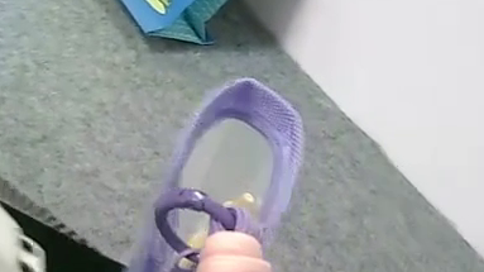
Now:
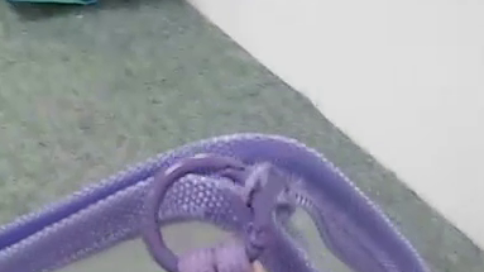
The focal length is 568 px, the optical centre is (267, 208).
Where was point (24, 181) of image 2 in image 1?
[143, 180]
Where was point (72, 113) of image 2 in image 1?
[184, 131]
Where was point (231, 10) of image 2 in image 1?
[323, 63]
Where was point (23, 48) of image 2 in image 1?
[150, 75]
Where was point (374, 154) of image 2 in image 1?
[433, 201]
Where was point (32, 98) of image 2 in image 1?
[154, 115]
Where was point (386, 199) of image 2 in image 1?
[439, 240]
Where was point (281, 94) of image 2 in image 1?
[356, 138]
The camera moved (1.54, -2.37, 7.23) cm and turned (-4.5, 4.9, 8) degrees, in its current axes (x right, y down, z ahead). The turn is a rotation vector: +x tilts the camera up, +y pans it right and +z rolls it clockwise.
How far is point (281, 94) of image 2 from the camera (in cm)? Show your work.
Same point in image 1: (356, 138)
Lens distortion: small
With the camera's turn undone = (356, 138) rotated by (4.5, -4.9, -8) degrees = (294, 85)
Shift in x = 294 - 281 = 13 px
Pixels from centre = 294 - 267 = 27 px
Depth = (focal length · move right - pixels from centre · move ahead) / shift = (568 · 1.54 - 27 · 7.23) / 13 = (874.72 - 195.21) / 13 = 679.51 / 13 = 52.3 cm
